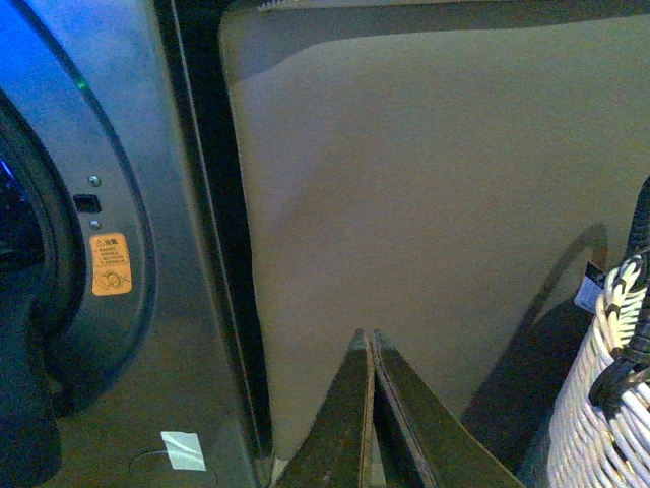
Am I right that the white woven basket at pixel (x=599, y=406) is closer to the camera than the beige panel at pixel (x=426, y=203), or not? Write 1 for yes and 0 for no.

1

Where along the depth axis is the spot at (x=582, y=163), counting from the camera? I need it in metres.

Approximately 0.297 m.

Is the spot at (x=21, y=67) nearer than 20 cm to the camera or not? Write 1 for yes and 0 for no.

0

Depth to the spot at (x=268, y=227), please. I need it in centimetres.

Approximately 34.1 cm.

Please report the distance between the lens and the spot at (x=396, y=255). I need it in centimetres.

Approximately 34.6 cm.

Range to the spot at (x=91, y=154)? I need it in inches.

Approximately 11.5 in.

